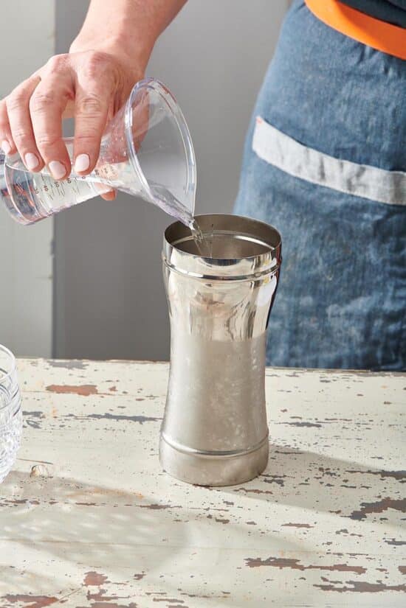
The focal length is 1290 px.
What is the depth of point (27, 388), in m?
1.102
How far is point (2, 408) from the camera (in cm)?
92.6
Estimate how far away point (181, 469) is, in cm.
98.0
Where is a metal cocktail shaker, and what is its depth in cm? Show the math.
Location: (217, 349)
Edge pixels: (210, 484), (226, 217)
Apparent size = √((226 − 210)² + (484 − 217)²) = 267 px
Real size ≈ 19.9 cm
Depth = focal length × real size / apparent size = 1290 × 19.9 / 267 = 96.1 cm
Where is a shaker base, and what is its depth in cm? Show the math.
Location: (212, 465)
Edge pixels: (161, 463), (266, 466)
Apparent size = √((266 − 161)² + (466 − 463)²) = 105 px
Real size ≈ 8.0 cm
Depth = focal length × real size / apparent size = 1290 × 8.0 / 105 = 98.3 cm
